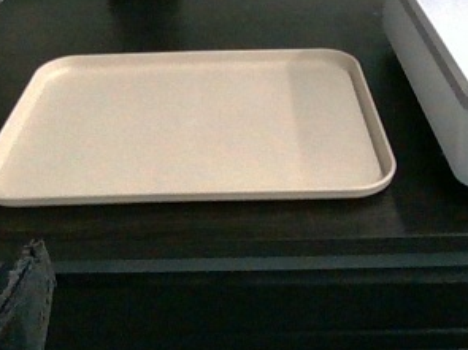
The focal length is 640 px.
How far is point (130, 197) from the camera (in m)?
0.439
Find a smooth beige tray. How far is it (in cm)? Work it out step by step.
Location: (186, 125)
Edge pixels: (1, 131), (380, 122)
Apparent size = sqrt((380 - 1)^2 + (131 - 122)^2) = 379 px
Real size ≈ 30.2 cm
Distance = focal length * real size / apparent size = 640 * 30.2 / 379 = 51.0 cm
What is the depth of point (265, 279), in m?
0.427
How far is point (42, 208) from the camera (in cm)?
44.6
